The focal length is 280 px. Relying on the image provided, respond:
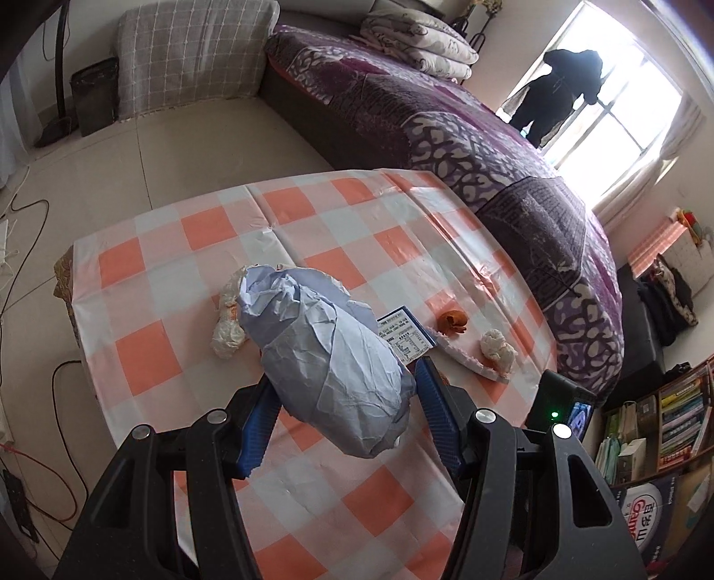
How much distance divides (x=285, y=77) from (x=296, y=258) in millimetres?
953

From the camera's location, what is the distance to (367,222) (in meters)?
0.375

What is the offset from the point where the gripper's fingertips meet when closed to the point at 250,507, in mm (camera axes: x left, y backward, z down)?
(83, -34, 140)

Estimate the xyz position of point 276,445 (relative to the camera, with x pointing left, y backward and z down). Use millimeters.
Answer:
(64, -203, 127)

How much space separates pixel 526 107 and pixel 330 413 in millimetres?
2461

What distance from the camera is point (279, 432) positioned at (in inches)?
8.26

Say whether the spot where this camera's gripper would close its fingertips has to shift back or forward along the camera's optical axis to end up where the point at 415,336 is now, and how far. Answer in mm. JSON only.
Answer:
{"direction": "forward", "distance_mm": 147}

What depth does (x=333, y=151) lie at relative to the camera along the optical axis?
2.663 ft

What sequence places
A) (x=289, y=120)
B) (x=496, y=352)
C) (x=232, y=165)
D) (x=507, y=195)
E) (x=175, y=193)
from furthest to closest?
1. (x=289, y=120)
2. (x=232, y=165)
3. (x=175, y=193)
4. (x=507, y=195)
5. (x=496, y=352)

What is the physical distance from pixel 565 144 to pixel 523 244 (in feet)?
7.338

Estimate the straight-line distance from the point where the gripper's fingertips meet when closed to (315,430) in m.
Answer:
0.129

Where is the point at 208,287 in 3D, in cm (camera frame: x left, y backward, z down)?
(14.3, -24.7, -0.8)

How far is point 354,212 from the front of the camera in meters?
0.376

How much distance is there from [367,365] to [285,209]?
0.285m

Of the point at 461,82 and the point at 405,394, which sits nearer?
the point at 405,394

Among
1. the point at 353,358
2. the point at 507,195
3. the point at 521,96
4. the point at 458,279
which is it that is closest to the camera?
the point at 353,358

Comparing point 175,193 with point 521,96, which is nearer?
point 175,193

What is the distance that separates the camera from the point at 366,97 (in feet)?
2.048

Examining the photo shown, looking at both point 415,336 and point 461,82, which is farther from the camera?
point 461,82

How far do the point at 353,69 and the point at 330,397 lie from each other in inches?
35.88

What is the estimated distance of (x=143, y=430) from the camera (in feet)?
0.199

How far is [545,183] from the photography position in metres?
0.723

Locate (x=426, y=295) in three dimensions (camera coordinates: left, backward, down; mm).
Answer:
(-98, -351, 0)

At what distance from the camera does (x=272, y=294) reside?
9.8 cm

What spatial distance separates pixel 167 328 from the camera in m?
0.212

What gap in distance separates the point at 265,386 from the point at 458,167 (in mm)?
616

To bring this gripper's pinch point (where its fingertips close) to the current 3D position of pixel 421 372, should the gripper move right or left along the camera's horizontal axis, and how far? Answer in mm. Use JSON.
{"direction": "right", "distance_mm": 30}
